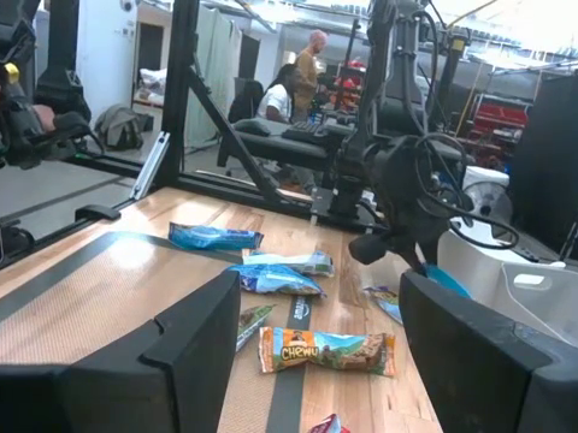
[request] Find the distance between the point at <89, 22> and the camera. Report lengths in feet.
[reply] Roughly 12ft.
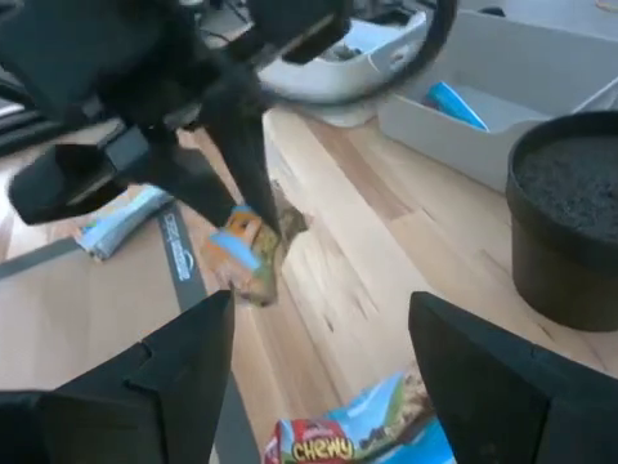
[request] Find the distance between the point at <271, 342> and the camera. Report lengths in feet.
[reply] Roughly 1ft.
